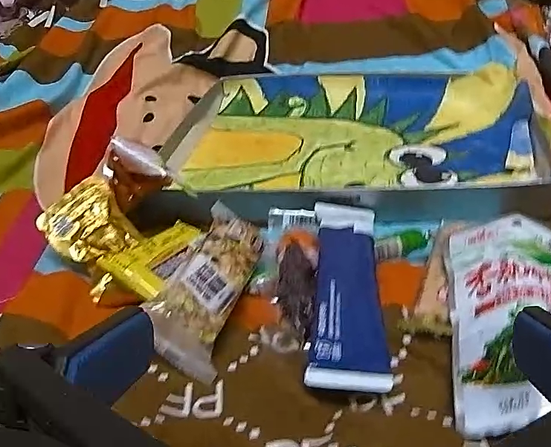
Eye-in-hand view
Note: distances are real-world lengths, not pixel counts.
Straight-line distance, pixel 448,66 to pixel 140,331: 615 mm.
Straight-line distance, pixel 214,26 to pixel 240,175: 285 mm.
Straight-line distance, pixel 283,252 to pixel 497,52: 418 mm.
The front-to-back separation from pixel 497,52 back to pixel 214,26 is 93 mm.
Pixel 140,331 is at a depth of 121 mm.
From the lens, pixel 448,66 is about 643 mm away.
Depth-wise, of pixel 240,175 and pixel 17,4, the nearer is pixel 240,175.
